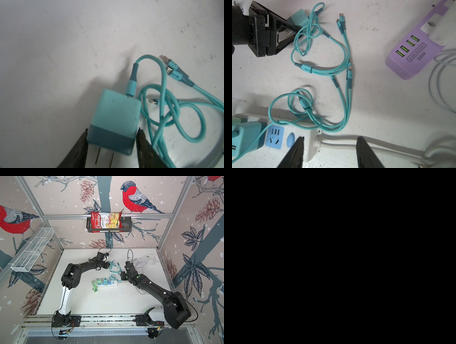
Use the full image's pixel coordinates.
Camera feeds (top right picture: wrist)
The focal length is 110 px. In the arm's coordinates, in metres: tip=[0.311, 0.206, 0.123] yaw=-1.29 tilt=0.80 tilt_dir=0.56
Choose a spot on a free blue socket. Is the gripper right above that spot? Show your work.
Free blue socket: pixel (274, 136)
Spot straight below the gripper: (346, 127)
Offset right in the image ~ -0.124 m
Offset up in the image ~ -0.013 m
Image right, in the arm's axes = (cos(yaw), sin(yaw)) = (cos(-1.29), sin(-1.29)) = (0.277, -0.961)
Image up, in the arm's axes = (-sin(yaw), cos(yaw)) = (0.961, 0.277)
Move = offset right * image right + offset up * image up = -0.124 * (0.277, -0.961) + (-0.013) * (0.961, 0.277) = (-0.047, 0.116) m
Goal = tip + move = (0.311, 0.206) + (-0.047, 0.116) = (0.264, 0.322) m
Distance to move = sqrt((-0.047)**2 + 0.116**2) = 0.125 m
Lined up (within 0.02 m)? 0.125 >= 0.02, so no
